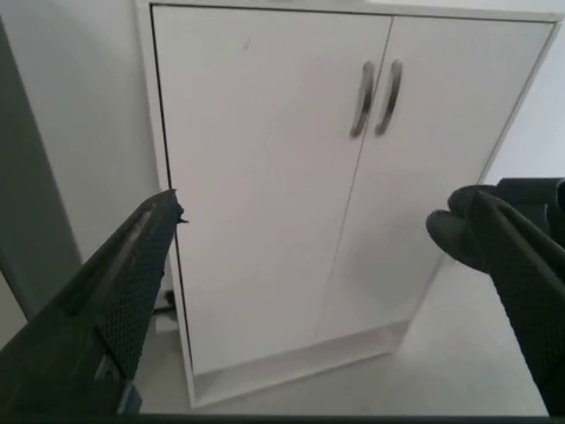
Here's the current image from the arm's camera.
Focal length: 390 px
the spot at (390, 345) camera range:
106.0 cm
the spot at (178, 164) camera range:
47.8 cm
the spot at (390, 403) camera range:
95.4 cm
the spot at (345, 19) camera range:
43.9 cm
the spot at (325, 166) camera range:
56.4 cm
